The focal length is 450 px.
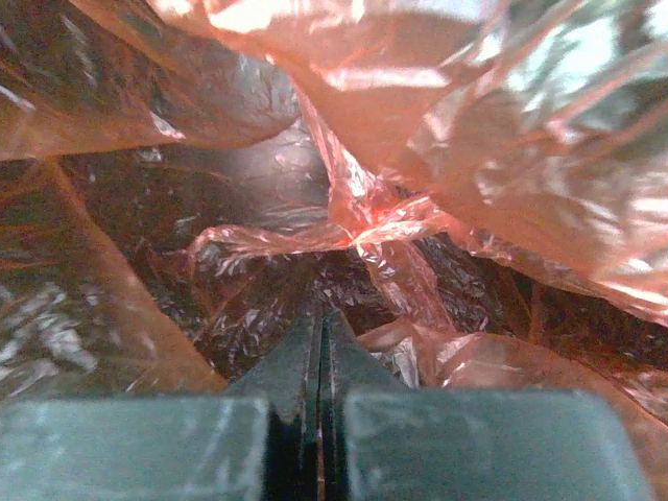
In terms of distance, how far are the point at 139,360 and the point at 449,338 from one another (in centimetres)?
12.0

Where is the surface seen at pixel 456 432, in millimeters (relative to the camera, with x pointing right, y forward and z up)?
(9, 32, -13)

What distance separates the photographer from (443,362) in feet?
0.580

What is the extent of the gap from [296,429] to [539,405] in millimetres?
22

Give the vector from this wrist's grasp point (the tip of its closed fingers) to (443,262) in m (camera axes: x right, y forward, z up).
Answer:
(0.064, 0.101, 0.013)

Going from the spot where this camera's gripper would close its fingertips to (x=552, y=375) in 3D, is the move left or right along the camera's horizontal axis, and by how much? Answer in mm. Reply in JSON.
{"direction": "right", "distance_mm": 74}

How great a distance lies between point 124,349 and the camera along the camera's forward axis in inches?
3.97

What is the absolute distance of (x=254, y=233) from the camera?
9.47 inches

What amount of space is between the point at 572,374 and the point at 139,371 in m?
0.124

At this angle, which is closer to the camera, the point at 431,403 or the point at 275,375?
the point at 431,403

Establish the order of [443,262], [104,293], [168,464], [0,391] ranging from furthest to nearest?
[443,262], [104,293], [0,391], [168,464]

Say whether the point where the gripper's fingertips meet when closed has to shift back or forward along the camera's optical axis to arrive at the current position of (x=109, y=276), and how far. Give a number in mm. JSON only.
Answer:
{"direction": "back", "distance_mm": 44}

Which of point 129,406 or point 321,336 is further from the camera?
point 321,336

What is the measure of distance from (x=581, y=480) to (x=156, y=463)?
0.029 m

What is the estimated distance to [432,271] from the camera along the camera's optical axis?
9.77 inches

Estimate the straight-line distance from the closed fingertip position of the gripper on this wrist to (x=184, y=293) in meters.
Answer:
0.094

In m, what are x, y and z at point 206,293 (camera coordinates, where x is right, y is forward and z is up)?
(-0.064, 0.225, -0.022)

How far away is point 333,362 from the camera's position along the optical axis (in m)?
0.091

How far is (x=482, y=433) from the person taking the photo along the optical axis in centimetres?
3.2

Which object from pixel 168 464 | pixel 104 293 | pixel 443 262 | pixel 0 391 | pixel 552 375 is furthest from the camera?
pixel 443 262

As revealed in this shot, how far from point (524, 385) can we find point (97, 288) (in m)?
0.131

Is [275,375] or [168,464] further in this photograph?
[275,375]

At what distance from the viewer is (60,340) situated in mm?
90

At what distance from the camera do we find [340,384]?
78mm

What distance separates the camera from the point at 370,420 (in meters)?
0.033

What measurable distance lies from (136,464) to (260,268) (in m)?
0.222

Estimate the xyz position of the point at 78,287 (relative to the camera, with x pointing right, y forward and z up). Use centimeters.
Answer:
(-5.6, 9.7, -0.8)
